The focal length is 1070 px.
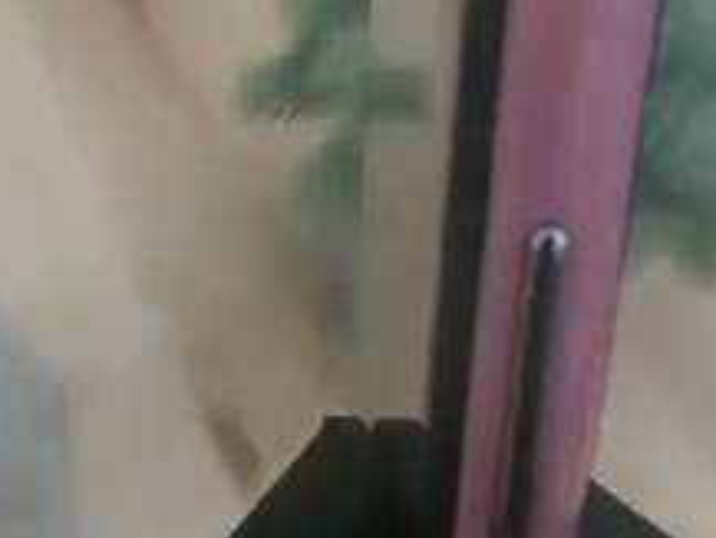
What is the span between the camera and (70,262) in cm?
32.2

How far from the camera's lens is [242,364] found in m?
0.315

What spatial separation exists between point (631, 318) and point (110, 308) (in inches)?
6.87

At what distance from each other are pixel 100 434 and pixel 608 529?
22.9 cm

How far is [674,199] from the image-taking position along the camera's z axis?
25.6 cm

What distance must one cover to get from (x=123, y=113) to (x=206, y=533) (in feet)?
0.520

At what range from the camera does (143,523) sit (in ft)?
0.902

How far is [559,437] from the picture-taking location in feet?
0.209

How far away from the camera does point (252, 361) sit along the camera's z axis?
1.038 ft

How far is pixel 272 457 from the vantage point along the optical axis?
0.298 meters

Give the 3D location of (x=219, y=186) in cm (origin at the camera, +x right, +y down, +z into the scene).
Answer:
(-4.7, -2.8, 35.9)

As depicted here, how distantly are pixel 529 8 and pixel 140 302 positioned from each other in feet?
0.899

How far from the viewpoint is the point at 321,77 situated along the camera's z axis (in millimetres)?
264

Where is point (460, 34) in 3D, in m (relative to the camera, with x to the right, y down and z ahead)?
(0.006, -0.013, 0.059)

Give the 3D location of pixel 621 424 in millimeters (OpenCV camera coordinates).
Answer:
(82, 48, 339)

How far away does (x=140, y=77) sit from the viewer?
38.2cm
